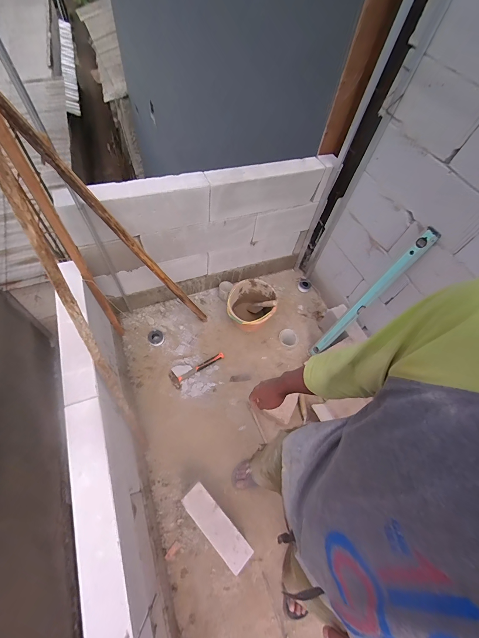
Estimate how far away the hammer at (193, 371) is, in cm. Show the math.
Edges: (173, 385), (221, 352)
True size parallel to the image plane ~ 33.2 cm
Apparent size = sqrt((221 - 173)**2 + (385 - 352)**2) = 58 px
Focal length ~ 270 px
Depth = focal length * true size / apparent size = 270 * 33.2 / 58 = 154.6 cm
